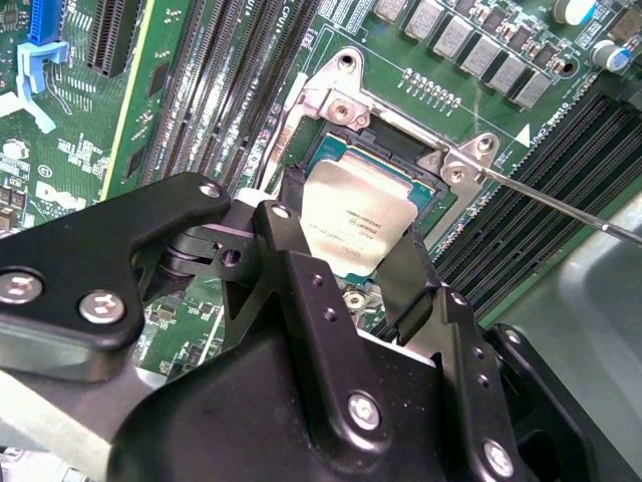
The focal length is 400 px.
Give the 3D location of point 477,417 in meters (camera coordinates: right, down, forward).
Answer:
(0.031, 0.035, 0.076)

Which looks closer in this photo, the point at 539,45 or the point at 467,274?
the point at 539,45

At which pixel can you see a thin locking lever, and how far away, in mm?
(563,205), 144 mm

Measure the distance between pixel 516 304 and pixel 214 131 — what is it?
0.150 m

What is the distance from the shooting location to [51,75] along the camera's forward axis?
0.130 m

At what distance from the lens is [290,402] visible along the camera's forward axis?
2.60 inches

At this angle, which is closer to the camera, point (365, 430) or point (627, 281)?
point (365, 430)

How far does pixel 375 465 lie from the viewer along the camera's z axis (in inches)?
2.45

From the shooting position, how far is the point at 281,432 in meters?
0.061

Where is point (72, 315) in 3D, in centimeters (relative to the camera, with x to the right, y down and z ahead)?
(-3.7, 1.2, 5.9)

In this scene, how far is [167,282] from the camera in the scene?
0.107 meters

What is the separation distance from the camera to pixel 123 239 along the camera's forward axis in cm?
7.6

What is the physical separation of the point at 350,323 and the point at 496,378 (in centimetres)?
4.0

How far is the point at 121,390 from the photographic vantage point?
0.062 m

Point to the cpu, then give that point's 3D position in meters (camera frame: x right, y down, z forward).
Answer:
(351, 210), at (0.012, -0.010, 0.147)

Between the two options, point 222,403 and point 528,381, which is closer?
point 222,403

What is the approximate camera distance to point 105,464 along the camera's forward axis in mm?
55

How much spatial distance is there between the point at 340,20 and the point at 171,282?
91mm
